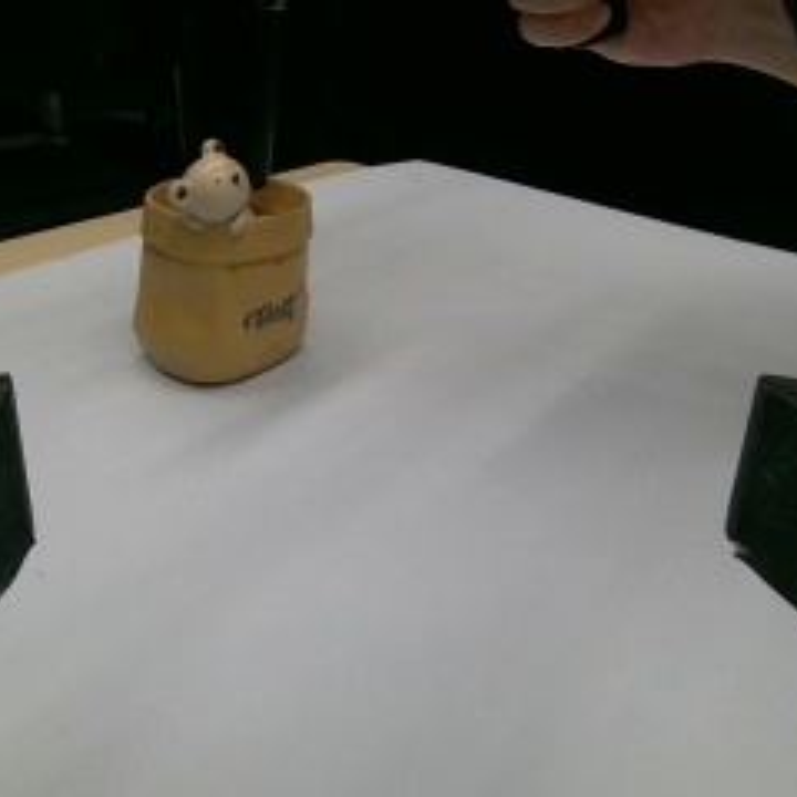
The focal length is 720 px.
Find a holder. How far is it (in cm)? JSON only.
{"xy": [227, 300], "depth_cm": 31.0}
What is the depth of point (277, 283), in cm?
32.1
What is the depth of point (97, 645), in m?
0.207
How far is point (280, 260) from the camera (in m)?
0.317
